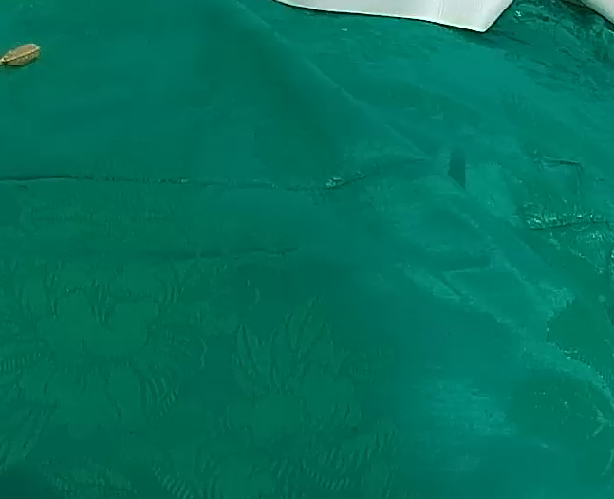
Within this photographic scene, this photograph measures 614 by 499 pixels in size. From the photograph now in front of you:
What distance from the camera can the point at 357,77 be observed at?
0.29m

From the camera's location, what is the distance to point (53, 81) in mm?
271

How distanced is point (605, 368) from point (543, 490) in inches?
2.05

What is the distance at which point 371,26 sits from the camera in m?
0.39

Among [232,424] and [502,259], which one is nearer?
[232,424]

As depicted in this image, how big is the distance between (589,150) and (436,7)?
198 millimetres

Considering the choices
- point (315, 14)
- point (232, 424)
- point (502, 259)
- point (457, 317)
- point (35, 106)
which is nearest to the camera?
point (232, 424)

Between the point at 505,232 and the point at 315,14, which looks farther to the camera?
the point at 315,14

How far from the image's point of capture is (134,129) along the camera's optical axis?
0.23 metres

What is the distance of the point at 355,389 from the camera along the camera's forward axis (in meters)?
0.14

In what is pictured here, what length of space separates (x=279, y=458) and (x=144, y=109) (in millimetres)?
175

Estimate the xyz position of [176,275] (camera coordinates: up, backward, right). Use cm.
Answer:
(-0.7, -16.1, -3.6)

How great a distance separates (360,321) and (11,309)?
9.5 centimetres

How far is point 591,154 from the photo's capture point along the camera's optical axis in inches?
10.69

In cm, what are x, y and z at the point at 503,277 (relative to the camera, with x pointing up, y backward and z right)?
(-0.7, -17.8, 6.2)

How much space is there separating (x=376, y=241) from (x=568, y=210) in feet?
0.31

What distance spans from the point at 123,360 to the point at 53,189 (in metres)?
0.09

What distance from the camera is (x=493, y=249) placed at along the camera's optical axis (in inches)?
7.38

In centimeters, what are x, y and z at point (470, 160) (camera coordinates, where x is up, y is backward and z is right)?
(3.8, -23.2, 6.7)

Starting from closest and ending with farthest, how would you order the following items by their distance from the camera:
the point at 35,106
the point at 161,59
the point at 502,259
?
the point at 502,259
the point at 35,106
the point at 161,59

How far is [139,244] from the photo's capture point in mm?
170

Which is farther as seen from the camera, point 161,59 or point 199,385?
point 161,59

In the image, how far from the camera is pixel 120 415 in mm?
122
